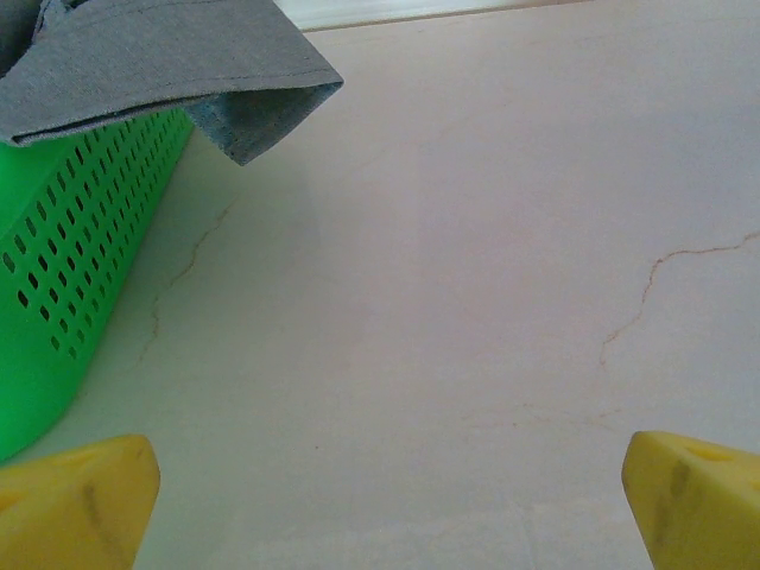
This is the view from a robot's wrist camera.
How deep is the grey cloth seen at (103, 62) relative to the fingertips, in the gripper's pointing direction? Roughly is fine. 8 cm
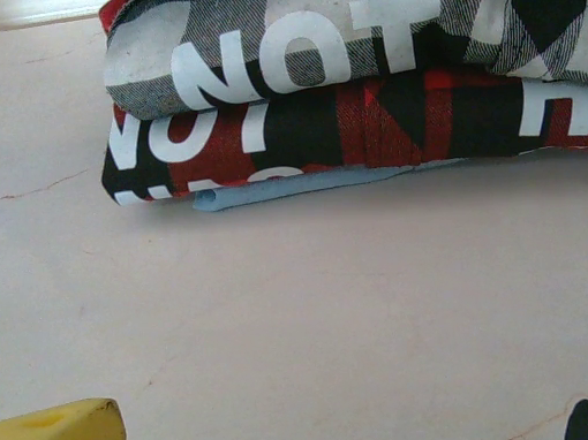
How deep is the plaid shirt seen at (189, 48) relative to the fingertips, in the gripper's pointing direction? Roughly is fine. 12 cm
